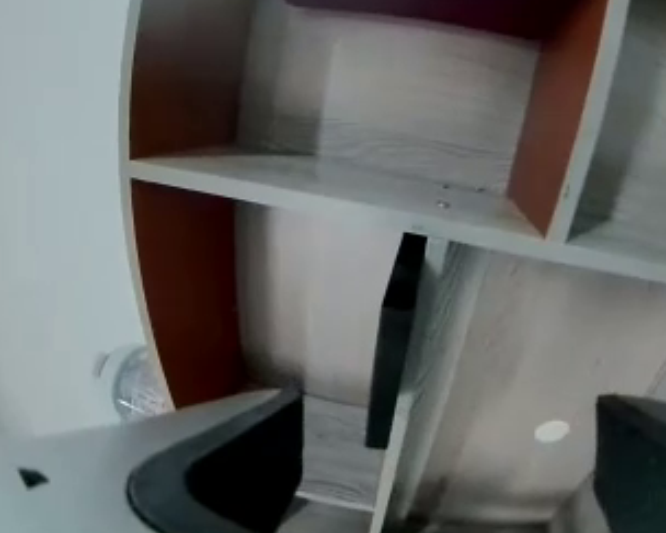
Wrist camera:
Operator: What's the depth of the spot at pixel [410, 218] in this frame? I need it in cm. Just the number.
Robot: 17.0
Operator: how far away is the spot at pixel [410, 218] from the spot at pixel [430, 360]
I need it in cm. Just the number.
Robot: 24.3
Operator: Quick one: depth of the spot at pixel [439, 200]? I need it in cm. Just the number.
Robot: 20.3
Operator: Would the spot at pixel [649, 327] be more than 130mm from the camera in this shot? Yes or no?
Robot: yes
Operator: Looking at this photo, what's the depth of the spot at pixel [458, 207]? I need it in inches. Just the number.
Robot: 7.7
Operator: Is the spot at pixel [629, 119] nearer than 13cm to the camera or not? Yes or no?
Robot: no
